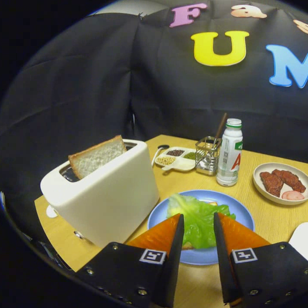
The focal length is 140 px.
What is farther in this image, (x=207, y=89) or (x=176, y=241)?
(x=207, y=89)

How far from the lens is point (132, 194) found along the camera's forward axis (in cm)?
25.2

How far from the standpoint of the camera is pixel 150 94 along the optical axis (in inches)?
32.53

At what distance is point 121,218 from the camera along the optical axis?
0.231 metres

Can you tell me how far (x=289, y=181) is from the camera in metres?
0.262

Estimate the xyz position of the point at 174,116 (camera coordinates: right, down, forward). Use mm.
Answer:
(108, -253, 785)

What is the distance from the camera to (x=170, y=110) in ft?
2.584

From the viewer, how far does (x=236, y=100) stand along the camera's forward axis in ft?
1.744

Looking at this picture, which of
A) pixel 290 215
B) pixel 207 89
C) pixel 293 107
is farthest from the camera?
pixel 207 89

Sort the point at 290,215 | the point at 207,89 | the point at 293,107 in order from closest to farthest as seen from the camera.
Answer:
the point at 290,215, the point at 293,107, the point at 207,89

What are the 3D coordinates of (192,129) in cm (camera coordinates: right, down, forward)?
(20.8, -15.8, 74.7)

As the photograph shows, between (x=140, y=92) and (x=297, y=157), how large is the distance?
1046mm

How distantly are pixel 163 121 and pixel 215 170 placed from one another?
0.535 m

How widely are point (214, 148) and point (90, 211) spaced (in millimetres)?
410

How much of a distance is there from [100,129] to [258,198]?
0.900 m

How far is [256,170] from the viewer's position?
0.359 meters

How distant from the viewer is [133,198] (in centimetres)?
25.7

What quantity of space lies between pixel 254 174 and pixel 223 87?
499 millimetres

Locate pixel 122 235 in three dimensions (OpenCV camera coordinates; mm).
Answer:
(-81, 182, 230)

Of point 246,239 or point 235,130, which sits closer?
point 246,239

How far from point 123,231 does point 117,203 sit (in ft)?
0.257

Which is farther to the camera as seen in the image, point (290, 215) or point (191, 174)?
point (191, 174)

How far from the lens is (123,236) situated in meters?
0.233
